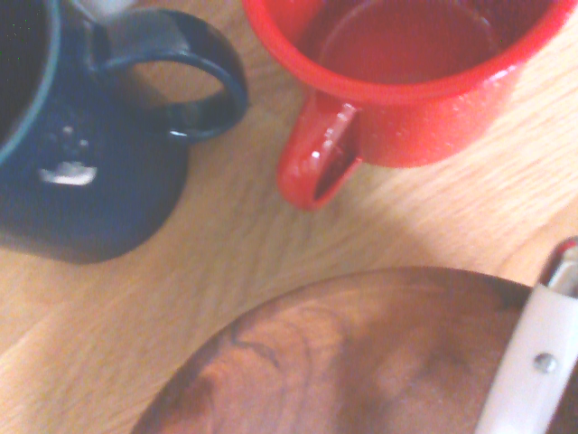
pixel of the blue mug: column 81, row 154
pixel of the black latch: not in frame
